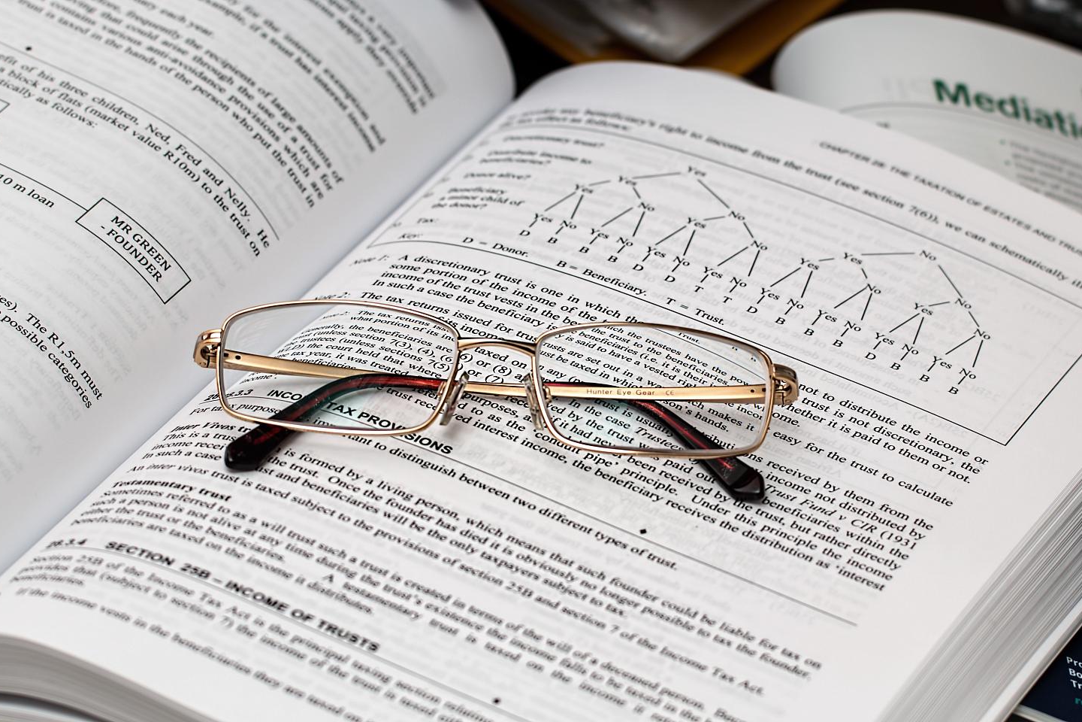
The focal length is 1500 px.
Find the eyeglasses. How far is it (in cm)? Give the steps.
Position in the image: (433, 383)
Endpoints: (194, 357), (792, 400)
Size in the image = sqrt((792 - 194)^2 + (400 - 357)^2) = 600 px
True size ≈ 13.4 cm
Depth = focal length * true size / size in the image = 1500 * 13.4 / 600 = 33.5 cm
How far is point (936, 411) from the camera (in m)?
0.337
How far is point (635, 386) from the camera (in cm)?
33.4
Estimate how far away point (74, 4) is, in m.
0.394
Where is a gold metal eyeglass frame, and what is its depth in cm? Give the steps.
Position in the image: (522, 390)
Endpoints: (193, 356), (795, 398)
Size in the image = sqrt((795 - 193)^2 + (398 - 356)^2) = 603 px
True size ≈ 13.2 cm
Depth = focal length * true size / size in the image = 1500 * 13.2 / 603 = 32.8 cm
